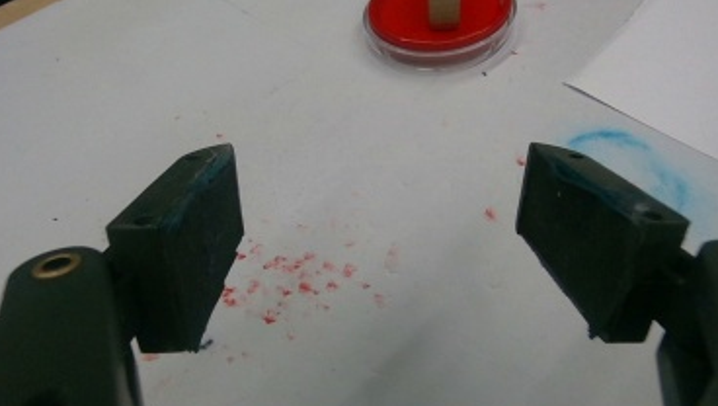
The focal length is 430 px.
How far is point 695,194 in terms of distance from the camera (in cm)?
15.7

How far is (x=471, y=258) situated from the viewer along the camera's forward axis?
0.514 ft

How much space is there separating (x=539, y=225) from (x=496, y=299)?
52mm

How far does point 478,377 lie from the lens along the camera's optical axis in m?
0.133

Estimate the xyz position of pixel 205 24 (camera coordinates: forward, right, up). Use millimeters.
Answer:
(276, -100, 117)

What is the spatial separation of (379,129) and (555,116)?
0.079m

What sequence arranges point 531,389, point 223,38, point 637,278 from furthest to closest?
point 223,38
point 531,389
point 637,278

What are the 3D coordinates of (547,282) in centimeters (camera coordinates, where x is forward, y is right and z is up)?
(14.7, 6.6, -2.8)

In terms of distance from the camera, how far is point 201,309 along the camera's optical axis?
0.086m

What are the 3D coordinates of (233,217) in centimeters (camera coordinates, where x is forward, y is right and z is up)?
(10.5, -3.1, -0.4)

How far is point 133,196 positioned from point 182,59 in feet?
0.334

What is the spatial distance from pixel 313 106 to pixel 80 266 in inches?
6.25

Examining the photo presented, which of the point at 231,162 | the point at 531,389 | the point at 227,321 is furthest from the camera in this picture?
the point at 227,321

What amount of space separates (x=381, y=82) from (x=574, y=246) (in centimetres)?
15.0

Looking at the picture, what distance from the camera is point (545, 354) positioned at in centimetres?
13.4

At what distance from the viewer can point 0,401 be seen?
0.048 m

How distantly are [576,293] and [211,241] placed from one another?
0.260ft

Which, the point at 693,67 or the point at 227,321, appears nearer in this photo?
the point at 227,321

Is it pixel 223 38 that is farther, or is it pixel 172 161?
pixel 223 38

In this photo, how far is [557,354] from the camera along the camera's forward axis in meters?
0.134

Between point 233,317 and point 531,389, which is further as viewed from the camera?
point 233,317

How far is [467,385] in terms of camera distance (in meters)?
0.133

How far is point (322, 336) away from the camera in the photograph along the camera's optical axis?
14.9cm
